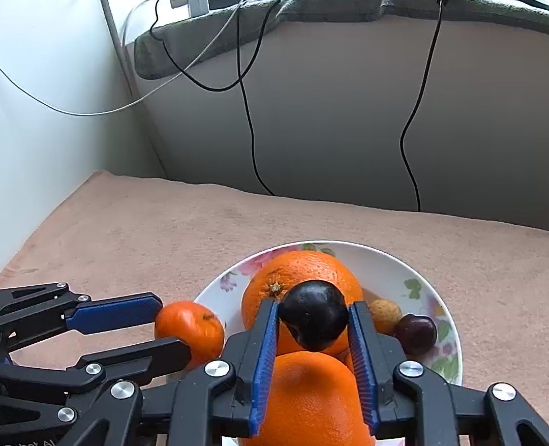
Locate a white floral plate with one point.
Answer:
(430,280)

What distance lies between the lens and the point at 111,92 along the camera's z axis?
19.19 inches

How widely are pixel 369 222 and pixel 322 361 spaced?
0.168 m

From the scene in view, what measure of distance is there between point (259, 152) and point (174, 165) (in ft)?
0.740

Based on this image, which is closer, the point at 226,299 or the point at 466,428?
the point at 466,428

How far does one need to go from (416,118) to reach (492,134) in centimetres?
9.9

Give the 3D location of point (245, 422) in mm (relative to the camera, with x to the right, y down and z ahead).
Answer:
(-8, 47, 64)

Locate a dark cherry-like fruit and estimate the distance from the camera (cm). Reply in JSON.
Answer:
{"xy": [415, 334], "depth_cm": 14.9}

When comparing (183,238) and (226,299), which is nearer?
(226,299)

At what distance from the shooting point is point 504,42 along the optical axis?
8.87 inches

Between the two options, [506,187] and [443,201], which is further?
[443,201]

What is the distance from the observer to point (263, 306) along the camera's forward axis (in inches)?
4.57

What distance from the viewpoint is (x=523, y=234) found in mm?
216

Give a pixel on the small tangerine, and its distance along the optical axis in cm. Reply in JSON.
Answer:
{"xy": [189, 329], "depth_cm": 14.5}

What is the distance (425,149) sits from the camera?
0.353 metres

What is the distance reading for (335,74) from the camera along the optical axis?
0.344m

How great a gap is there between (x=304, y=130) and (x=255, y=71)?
10.7 centimetres

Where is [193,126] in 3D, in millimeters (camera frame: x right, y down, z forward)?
(-143, -165, 512)

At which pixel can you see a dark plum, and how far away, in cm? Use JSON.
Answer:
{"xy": [313, 321], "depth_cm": 10.7}

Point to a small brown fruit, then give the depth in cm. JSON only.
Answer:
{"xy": [385, 314], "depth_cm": 16.9}

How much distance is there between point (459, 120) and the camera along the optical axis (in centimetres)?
30.9

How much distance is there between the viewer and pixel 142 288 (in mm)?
275
